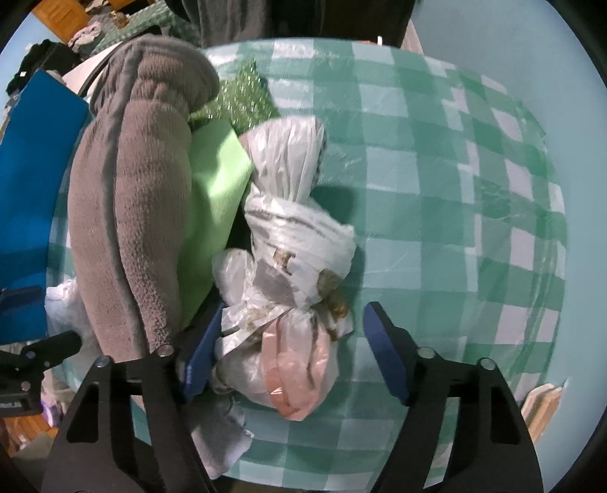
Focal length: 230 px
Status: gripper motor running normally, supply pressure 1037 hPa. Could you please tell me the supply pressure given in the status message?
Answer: The supply pressure is 1037 hPa.
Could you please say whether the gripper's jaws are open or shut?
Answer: Open
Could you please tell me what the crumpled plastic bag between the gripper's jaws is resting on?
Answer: A checkered tablecloth
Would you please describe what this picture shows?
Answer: A gripper with two jaws is positioned around a twisted whitish plastic bag on a green and white checkered tablecloth, with a rolled grey-brown cloth, a light green item and a blue item to the left.
How far does the light green foam sheet at (x=216, y=197) lie from the point of view of this shot? Measure in mm. Number only.
Answer: 97
